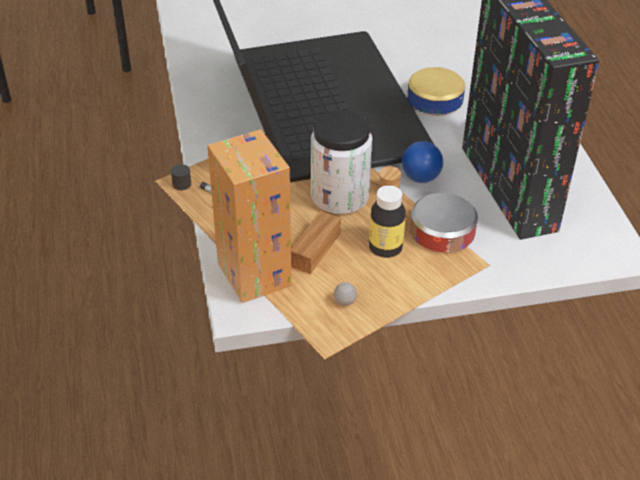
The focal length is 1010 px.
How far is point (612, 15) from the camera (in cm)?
345.0
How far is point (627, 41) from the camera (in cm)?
333.2
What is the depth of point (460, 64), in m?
1.600
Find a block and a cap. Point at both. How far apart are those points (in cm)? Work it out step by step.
Block: at (315, 242), depth ~ 125.6 cm
Cap: at (181, 177), depth ~ 135.6 cm
Offset in the image plane ~ 20.0 cm
Depth offset = 135.6 - 125.6 = 10.0 cm
Total distance = sqrt(offset in the image plane**2 + depth offset**2) = sqrt(20.0**2 + 10.0**2) = 22.4 cm
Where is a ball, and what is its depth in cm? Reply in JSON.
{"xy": [345, 294], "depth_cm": 119.9}
